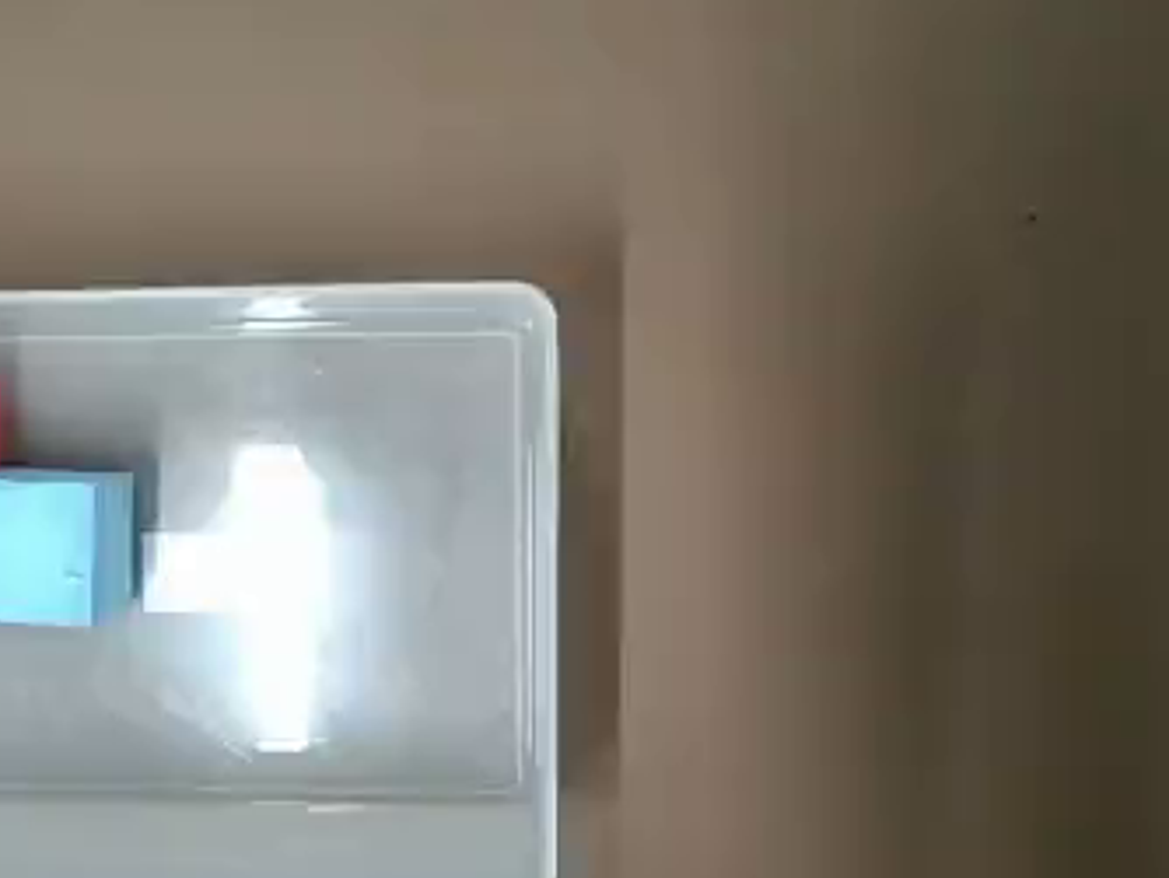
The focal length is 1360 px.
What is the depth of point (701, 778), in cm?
61.7
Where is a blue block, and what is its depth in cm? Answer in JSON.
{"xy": [36, 540], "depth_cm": 55.6}
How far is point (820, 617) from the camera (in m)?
0.604
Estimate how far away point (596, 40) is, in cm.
57.4
